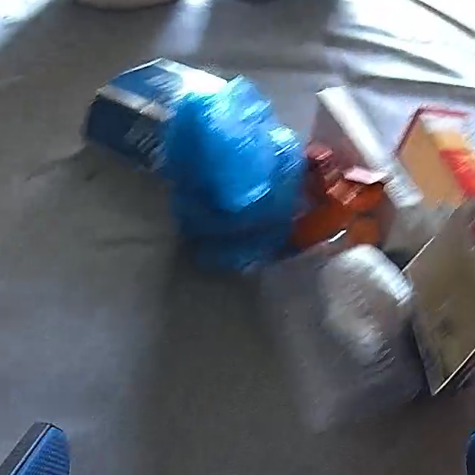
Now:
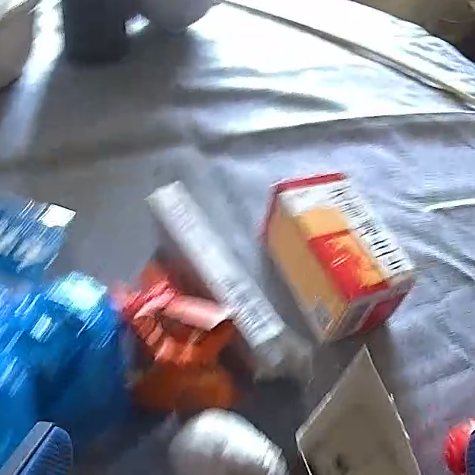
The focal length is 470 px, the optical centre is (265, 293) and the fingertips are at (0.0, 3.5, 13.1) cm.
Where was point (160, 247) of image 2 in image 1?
[320, 134]
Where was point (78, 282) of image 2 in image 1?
[275, 123]
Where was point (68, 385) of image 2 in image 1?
[260, 191]
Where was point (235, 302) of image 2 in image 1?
[387, 172]
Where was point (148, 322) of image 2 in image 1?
[324, 165]
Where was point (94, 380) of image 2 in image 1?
[280, 194]
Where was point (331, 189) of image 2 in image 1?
[458, 121]
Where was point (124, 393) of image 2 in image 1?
[292, 223]
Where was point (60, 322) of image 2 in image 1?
[265, 142]
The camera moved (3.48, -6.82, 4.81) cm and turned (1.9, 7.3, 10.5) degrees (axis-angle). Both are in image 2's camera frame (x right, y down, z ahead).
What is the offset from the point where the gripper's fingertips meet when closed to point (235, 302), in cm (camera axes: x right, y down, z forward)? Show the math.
Same point in image 1: (387, 172)
Lens distortion: small
With the camera's turn undone = (387, 172) rotated by (-1.9, -7.3, -10.5) degrees = (303, 177)
Parallax in y = 177 - 302 = -125 px
Pixels from centre = 177 - 293 = -116 px
Depth = (focal length * move down - pixels from centre * move ahead) / parallax = (470 * (-6.82) - (-116) * 4.81) / (-125) = (-3205.4 - (-557.96)) / (-125) = -2647.44 / (-125) = 21.2 cm
Right of the camera = (x - centre x) * depth / focal length = (235 - 265) * 21.2 / 470 = -1.4 cm
Down from the camera = (y - centre y) * depth / focal length = (302 - 293) * 21.2 / 470 = 0.4 cm
From the fingertips = (right, down, depth) - fingertips = (-1.4, 0.4, 21.2) - (0.0, 3.5, 13.1) = (-1.4, -3.1, 8.1) cm
Would the fingertips close on that exact spot? no
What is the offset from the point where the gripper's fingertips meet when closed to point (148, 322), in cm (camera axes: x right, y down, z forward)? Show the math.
Same point in image 1: (324, 165)
Lens distortion: small
With the camera's turn undone = (324, 165) rotated by (-1.9, -7.3, -10.5) degrees = (241, 179)
Parallax in y = 179 - 322 = -143 px
Pixels from centre = 179 - 293 = -114 px
Depth = (focal length * move down - pixels from centre * move ahead) / parallax = (470 * (-6.82) - (-114) * 4.81) / (-143) = (-3205.4 - (-548.34)) / (-143) = -2657.06 / (-143) = 18.6 cm
Right of the camera = (x - centre x) * depth / focal length = (148 - 265) * 18.6 / 470 = -4.6 cm
Down from the camera = (y - centre y) * depth / focal length = (322 - 293) * 18.6 / 470 = 1.1 cm
From the fingertips = (right, down, depth) - fingertips = (-4.6, 1.1, 18.6) - (0.0, 3.5, 13.1) = (-4.6, -2.4, 5.5) cm
Would the fingertips close on that exact spot? no
